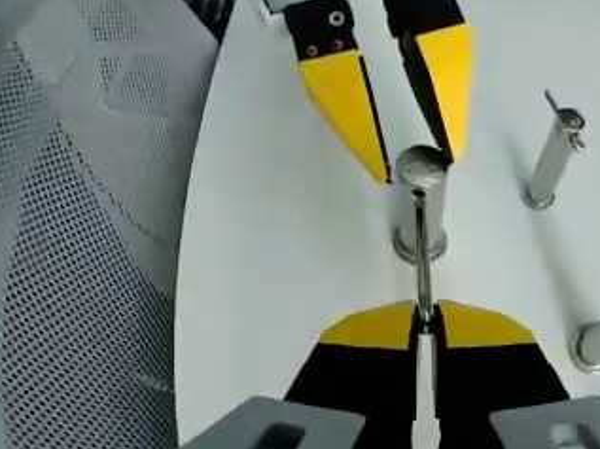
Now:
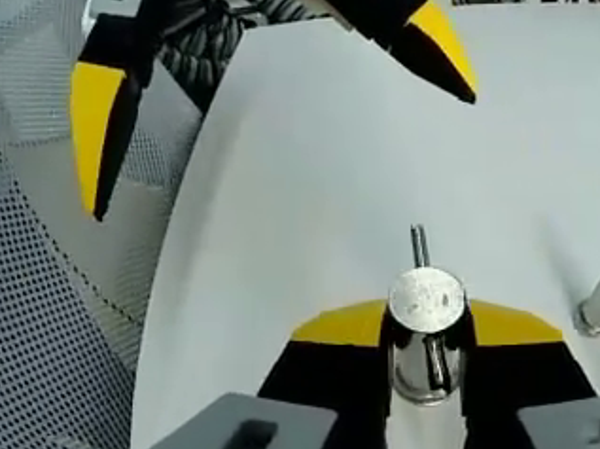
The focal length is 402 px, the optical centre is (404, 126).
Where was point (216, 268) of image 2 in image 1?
[240, 170]
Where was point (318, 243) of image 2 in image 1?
[322, 146]
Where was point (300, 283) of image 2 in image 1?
[308, 177]
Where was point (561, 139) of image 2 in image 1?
[524, 66]
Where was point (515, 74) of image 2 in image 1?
[490, 10]
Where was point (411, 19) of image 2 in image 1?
moved
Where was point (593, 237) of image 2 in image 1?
[543, 147]
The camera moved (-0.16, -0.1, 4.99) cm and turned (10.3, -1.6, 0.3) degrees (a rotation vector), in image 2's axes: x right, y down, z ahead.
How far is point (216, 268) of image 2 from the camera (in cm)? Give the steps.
Match in image 1: (240, 170)
Lens distortion: too large to triangulate
Depth ≈ 17.0 cm
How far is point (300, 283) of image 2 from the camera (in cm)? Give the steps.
Match in image 1: (308, 177)
Lens distortion: too large to triangulate
Depth ≈ 16.5 cm
